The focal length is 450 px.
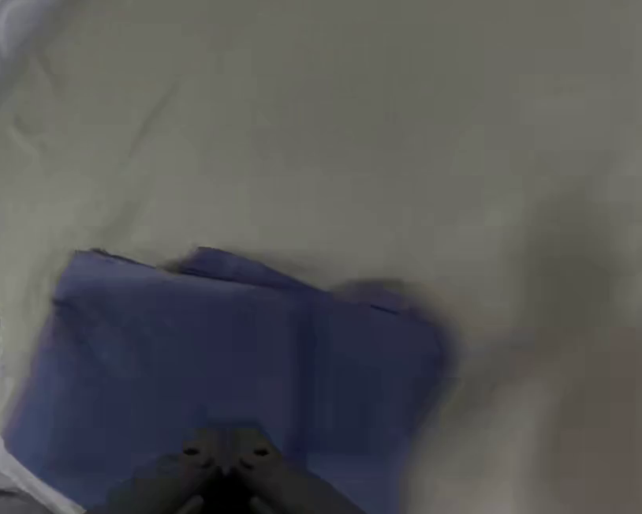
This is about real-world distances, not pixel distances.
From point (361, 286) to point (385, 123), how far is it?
11.8 cm

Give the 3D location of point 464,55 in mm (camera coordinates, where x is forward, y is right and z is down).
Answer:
(297, 109, -142)

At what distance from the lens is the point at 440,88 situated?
0.291m

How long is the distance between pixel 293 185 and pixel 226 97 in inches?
5.68

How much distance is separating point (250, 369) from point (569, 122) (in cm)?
23.3

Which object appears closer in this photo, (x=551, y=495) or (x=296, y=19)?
(x=551, y=495)

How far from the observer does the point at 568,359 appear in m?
0.188

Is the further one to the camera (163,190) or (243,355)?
(163,190)

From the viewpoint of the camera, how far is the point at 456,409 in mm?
199

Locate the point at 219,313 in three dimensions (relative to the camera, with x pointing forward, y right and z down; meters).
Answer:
(0.248, -0.057, 0.033)

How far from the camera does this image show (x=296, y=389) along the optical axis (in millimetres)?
221

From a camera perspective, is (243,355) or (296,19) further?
(296,19)

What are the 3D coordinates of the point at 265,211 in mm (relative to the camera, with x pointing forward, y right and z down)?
(300, -37, -30)

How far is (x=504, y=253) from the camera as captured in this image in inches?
8.81

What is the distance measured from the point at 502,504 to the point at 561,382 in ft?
0.194

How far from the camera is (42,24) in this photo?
38.94 inches

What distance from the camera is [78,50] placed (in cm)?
66.6

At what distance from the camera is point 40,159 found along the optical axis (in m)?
0.500

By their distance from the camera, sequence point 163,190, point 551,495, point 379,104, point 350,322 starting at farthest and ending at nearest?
point 163,190 > point 379,104 > point 350,322 > point 551,495

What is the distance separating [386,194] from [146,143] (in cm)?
26.0

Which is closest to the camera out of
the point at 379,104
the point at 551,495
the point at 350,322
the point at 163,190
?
the point at 551,495

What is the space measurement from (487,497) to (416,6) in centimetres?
35.9

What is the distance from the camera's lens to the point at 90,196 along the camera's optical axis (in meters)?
0.404
